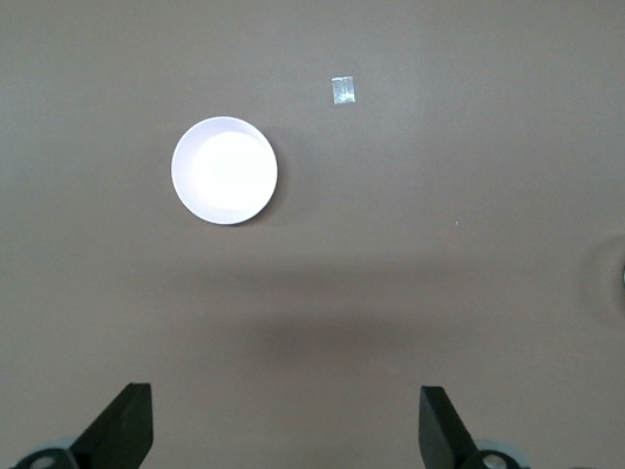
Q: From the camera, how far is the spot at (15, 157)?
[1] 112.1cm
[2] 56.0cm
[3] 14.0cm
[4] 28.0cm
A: [2] 56.0cm
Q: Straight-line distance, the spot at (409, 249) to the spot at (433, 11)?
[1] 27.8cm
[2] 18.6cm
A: [1] 27.8cm
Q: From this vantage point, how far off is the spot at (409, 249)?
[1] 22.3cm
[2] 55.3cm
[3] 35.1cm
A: [2] 55.3cm
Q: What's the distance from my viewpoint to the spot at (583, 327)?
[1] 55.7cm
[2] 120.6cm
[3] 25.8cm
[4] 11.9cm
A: [1] 55.7cm
